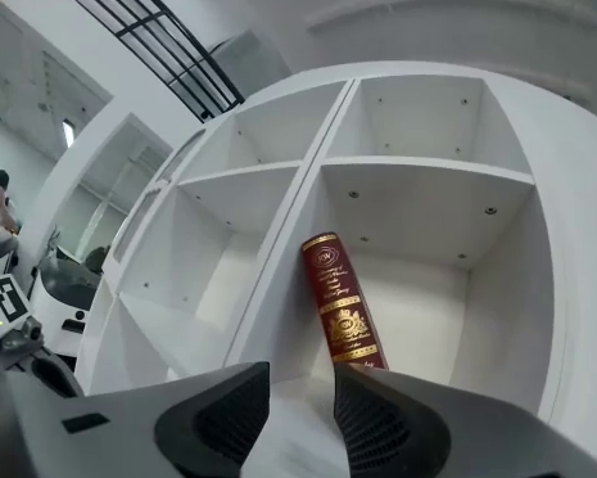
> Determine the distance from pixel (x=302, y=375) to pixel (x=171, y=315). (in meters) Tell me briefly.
The distance separating pixel (x=302, y=375) and pixel (x=171, y=315) is roughly 0.347 meters.
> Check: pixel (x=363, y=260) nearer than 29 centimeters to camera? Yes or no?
No
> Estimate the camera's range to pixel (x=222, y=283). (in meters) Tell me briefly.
Relative to the camera, pixel (x=222, y=283) sits at a depth of 0.565 meters.
